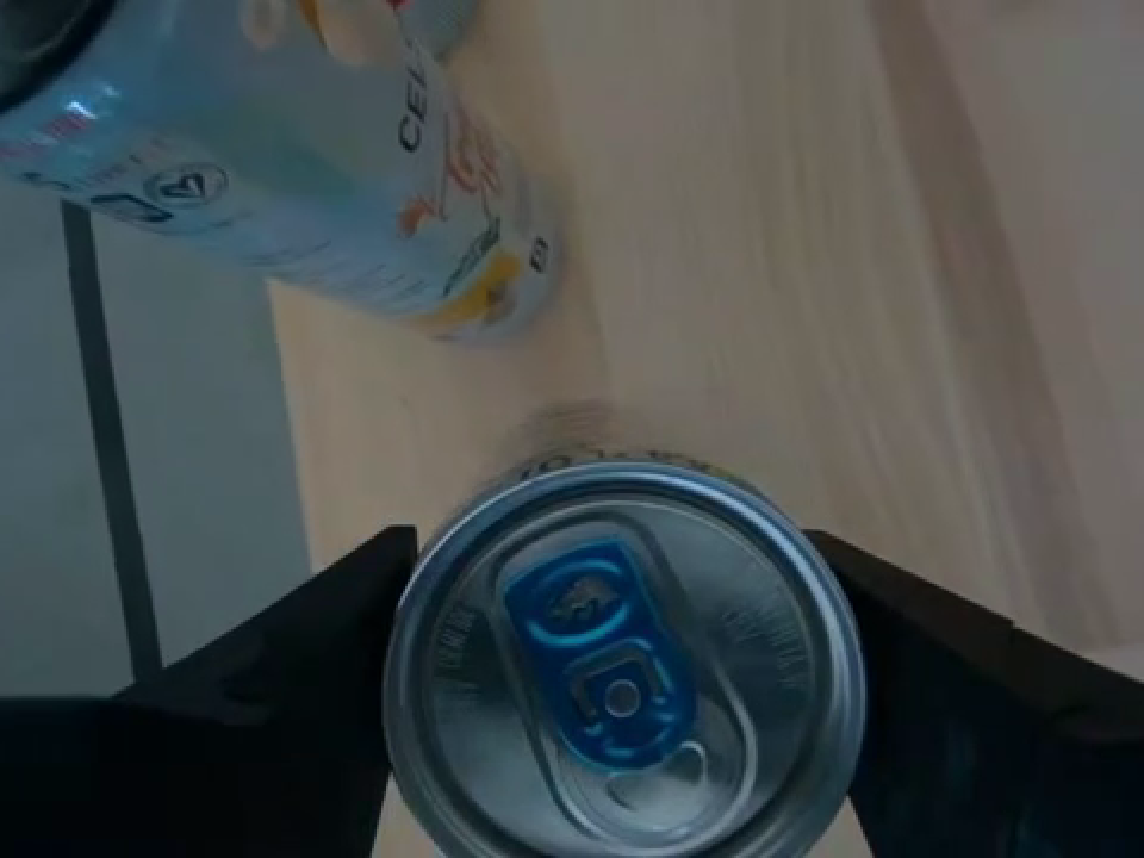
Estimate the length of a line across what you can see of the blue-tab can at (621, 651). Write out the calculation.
True span ≈ 5.0 cm
Edges: (392, 651), (859, 651)
Apparent span = 859 − 392 = 467 px
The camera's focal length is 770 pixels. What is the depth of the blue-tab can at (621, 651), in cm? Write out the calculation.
Depth = focal length × true span ÷ apparent span = 770 × 5.0 ÷ 467 = 8.2 cm
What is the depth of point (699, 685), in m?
0.083
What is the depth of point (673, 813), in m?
0.083
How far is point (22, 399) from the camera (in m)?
1.594
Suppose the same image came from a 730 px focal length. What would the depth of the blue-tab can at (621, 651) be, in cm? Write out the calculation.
Depth = focal length × true span ÷ apparent span = 730 × 5.0 ÷ 467 = 7.8 cm
